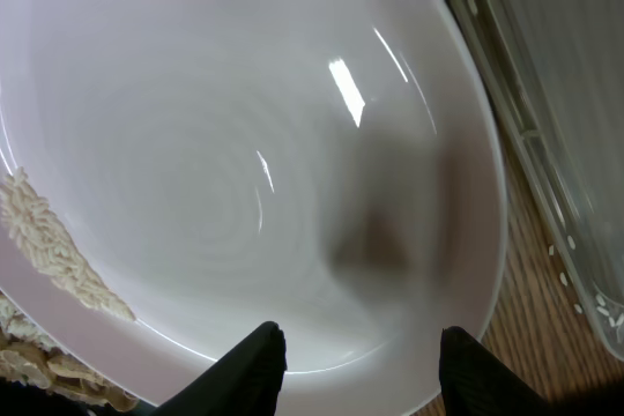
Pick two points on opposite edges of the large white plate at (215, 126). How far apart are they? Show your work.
True span ≈ 18.0 cm
Edge pixels: (52, 207), (504, 207)
Span in the image = 504 − 52 = 452 px
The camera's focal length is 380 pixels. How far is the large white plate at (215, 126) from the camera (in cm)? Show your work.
Depth = focal length × true span ÷ span in the image = 380 × 18.0 ÷ 452 = 15.1 cm
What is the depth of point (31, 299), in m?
0.156
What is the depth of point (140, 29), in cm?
12.9
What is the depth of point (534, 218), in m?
0.157
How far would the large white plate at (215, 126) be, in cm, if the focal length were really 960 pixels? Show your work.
Depth = focal length × true span ÷ span in the image = 960 × 18.0 ÷ 452 = 38.2 cm
